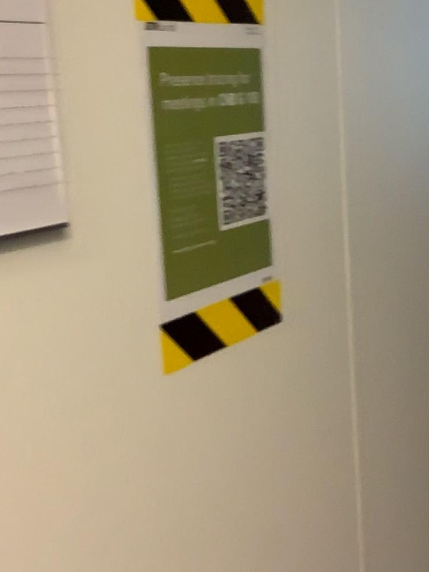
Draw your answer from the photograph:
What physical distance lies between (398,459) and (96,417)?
64 centimetres

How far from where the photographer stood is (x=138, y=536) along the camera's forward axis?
840 millimetres

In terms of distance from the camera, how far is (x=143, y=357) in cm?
83

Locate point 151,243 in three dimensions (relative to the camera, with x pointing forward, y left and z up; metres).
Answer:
(0.83, 0.06, 0.04)

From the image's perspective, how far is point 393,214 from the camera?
1.25 m

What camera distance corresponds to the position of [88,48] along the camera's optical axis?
74cm

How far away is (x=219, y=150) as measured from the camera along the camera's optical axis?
904mm

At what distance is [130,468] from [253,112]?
38 centimetres

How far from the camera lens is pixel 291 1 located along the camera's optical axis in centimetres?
99

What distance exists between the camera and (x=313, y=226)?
106cm

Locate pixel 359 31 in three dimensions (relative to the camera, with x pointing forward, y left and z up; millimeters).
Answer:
(1128, -182, 319)

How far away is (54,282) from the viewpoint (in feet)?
2.40

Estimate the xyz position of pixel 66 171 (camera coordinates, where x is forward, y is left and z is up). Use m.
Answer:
(0.73, 0.12, 0.09)

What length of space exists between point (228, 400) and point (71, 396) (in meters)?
0.23

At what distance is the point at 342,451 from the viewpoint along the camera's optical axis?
116 centimetres
